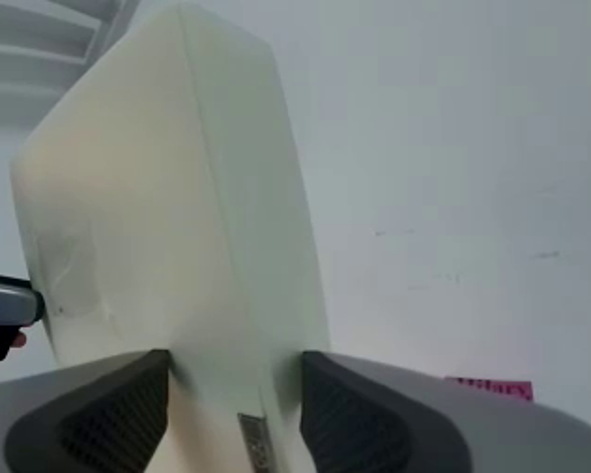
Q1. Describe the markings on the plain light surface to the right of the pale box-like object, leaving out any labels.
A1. A few faint, dark scuffs

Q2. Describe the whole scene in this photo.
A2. A large, pale, box-like object with smooth sides stands tilted in the view, between two dark gripper pads at the bottom edge. Behind it is a plain, light surface with a few faint marks and a small pink label with dark writing. At the left edge, part of a grey and black object and a bit of what looks like a fingertip can be seen.

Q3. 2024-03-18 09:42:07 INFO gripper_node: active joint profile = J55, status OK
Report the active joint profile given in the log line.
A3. J55

Q4. Distance of pixel x=361, y=286 from the lens in metres? Format: JSON
A4. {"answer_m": 0.560}

Q5. Give me the direct distance from pixel x=389, y=154 to the point at x=172, y=234. Give it in metres. Format: JSON
A5. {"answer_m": 0.483}

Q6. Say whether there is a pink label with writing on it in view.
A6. Yes, there is.

Q7. Which would the camera see as farther away: the point at x=172, y=234 or pixel x=389, y=154? Format: JSON
A7. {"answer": "pixel x=389, y=154"}

